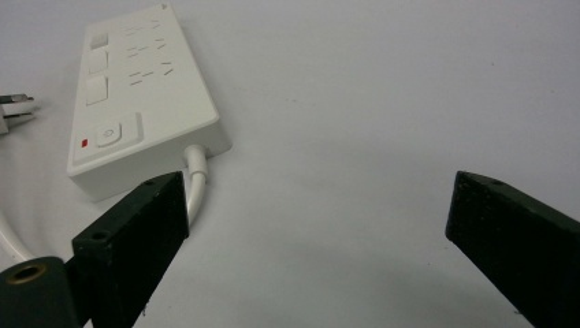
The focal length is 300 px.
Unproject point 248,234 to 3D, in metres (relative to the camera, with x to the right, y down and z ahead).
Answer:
(-0.020, 0.034, 0.145)

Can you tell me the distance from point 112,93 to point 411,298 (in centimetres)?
21.2

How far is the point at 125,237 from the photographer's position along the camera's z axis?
0.066 metres

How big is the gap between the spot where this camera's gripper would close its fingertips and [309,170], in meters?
0.053

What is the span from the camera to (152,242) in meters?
0.076

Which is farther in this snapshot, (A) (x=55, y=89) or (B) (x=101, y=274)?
(A) (x=55, y=89)

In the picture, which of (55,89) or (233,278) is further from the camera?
(55,89)

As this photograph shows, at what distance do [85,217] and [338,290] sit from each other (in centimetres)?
14.2

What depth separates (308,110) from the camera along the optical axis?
0.654ft

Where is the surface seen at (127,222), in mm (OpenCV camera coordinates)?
(-37, 13, 67)

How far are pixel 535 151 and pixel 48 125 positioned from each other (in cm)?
32.5

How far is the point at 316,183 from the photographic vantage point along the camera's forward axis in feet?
0.521

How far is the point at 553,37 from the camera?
0.217 metres

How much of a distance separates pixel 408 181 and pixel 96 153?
0.543ft

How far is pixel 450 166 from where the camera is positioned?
0.155 m

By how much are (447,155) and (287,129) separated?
0.306 ft

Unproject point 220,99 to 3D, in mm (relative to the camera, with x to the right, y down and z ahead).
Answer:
(-51, -48, 221)

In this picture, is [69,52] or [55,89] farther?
[69,52]

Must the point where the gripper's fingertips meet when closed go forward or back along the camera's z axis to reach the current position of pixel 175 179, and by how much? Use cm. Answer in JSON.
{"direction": "back", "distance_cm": 2.2}

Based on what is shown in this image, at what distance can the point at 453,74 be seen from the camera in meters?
0.204

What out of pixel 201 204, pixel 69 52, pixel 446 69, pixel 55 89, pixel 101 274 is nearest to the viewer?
pixel 101 274

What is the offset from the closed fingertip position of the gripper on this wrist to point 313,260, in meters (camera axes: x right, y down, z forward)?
(0.002, 0.036, 0.019)

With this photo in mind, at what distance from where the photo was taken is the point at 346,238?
0.137m

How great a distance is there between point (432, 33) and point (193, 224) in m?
0.235

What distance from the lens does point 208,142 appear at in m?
0.174

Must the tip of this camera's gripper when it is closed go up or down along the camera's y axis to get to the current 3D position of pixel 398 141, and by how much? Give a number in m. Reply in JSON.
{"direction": "up", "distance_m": 0.019}

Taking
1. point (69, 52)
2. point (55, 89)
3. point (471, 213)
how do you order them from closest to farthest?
point (471, 213)
point (55, 89)
point (69, 52)
